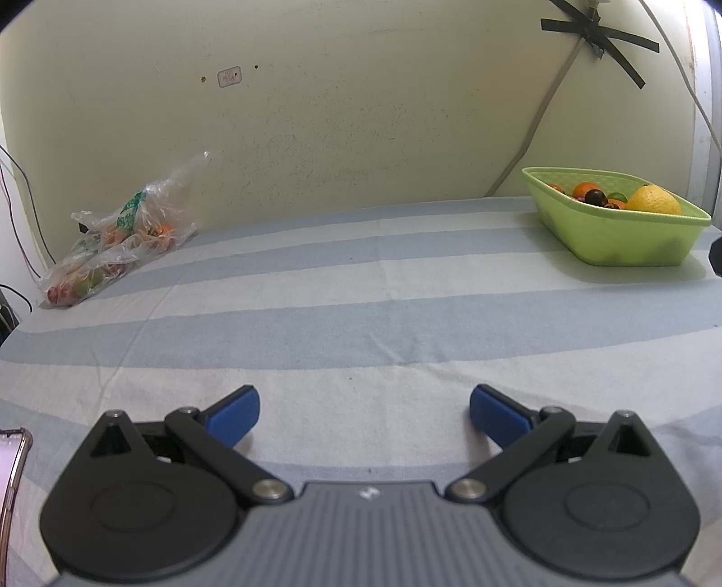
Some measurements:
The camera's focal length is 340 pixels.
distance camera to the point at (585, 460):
59 mm
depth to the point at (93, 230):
372 mm
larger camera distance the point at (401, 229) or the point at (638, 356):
the point at (401, 229)
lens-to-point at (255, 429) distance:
162 mm
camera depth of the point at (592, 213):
208 mm
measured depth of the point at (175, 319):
266 mm
